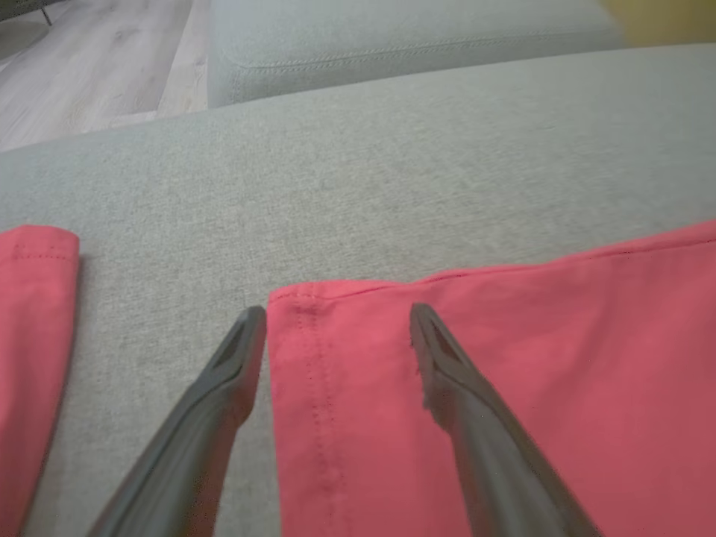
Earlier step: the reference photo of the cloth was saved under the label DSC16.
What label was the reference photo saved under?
DSC16
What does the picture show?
Two dark gripper fingers are positioned around the corner of a pinkish-red cloth lying on a grey fabric surface.
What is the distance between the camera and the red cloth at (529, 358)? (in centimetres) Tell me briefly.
About 11.6cm from the camera.
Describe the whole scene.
Pinkish-red cloth with stitched hems lies on a grey upholstered surface, with one piece at the left edge and another at the centre and right. Two dark gripper fingers reach in from the bottom, on either side of a cloth corner. Behind are a grey cushioned piece, pale wood-look flooring at the upper left and a yellow patch at the upper right.
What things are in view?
Pinkish-red cloth, two gripper fingers, a grey fabric surface, a grey cushioned piece, some wood-look flooring and a yellow patch.
